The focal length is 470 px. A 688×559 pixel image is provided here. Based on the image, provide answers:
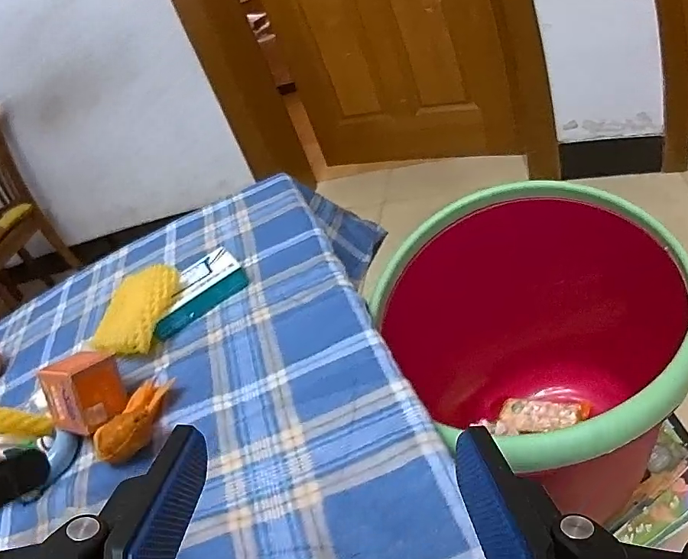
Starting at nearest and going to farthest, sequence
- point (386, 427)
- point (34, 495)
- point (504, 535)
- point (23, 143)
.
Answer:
1. point (504, 535)
2. point (386, 427)
3. point (34, 495)
4. point (23, 143)

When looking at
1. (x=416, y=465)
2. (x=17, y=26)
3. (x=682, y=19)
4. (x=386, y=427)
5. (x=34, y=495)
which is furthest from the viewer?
(x=17, y=26)

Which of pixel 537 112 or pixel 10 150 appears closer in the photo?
pixel 537 112

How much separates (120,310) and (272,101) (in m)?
1.343

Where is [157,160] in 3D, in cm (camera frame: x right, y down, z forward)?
(-66.9, -43.8, 158.5)

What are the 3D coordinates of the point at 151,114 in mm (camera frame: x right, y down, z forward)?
(-651, -572, 1457)

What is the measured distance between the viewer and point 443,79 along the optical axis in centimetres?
145.5

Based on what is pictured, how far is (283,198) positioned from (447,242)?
0.186 metres

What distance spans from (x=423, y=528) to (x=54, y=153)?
1.974 meters

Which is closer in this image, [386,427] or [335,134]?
[386,427]

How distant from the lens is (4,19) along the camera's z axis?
122.7cm

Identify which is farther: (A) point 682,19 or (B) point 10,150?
(B) point 10,150

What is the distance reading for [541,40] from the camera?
42.22 inches

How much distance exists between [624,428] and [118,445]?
0.906ft

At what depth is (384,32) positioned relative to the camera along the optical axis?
4.672ft

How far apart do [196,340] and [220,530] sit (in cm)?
15.9

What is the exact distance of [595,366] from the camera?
43.8 centimetres

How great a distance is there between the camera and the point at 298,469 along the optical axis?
0.226 meters

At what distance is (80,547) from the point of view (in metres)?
0.063

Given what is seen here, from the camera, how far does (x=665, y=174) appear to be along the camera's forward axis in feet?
3.904

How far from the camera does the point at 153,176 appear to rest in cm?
163.6

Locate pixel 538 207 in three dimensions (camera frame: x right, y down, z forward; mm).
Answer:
(163, -62, 371)

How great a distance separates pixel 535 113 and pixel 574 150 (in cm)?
16.8
